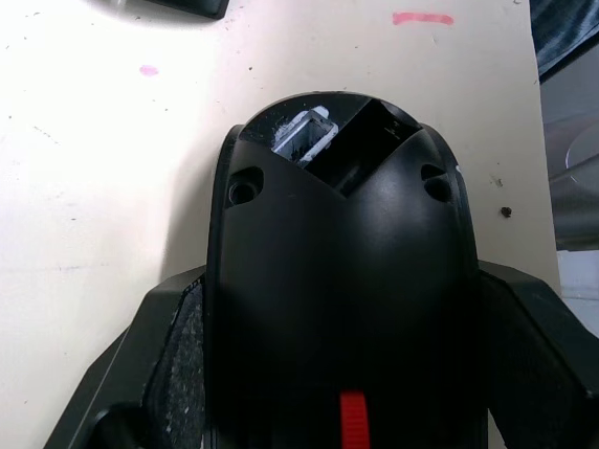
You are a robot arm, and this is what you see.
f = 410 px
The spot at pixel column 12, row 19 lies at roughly 122mm from the camera.
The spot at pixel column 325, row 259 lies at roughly 80mm from the camera.
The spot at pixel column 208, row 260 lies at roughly 83mm from the camera.
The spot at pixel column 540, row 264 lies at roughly 110mm from the camera.
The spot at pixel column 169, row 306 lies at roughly 70mm from the camera.
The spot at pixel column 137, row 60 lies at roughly 121mm from the camera.
